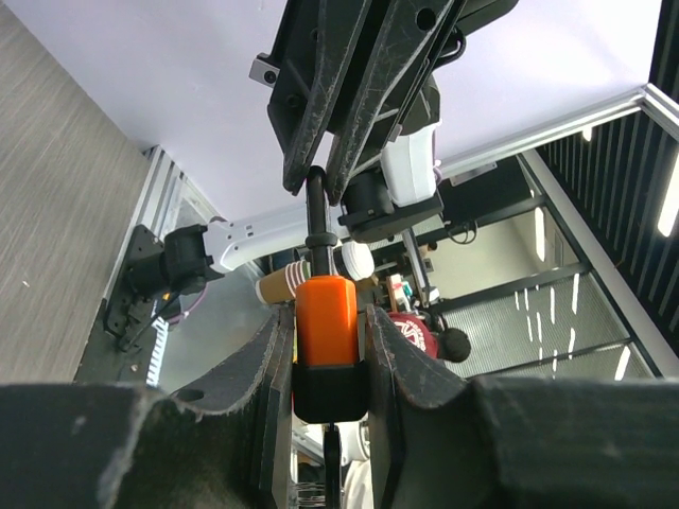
1. Estimate the distance between the camera and pixel (260,337).
A. 0.163 metres
B. 0.066 metres
C. 0.104 metres
D. 0.042 metres
C.
2. How far does pixel (638,211) lie from the point of view of this shot?
A. 1.746 metres
B. 3.432 metres
C. 0.452 metres
D. 0.888 metres
B.
3. Pixel (22,100) and pixel (105,193): distance?
A. 0.154 metres
B. 0.046 metres
C. 0.084 metres
A.
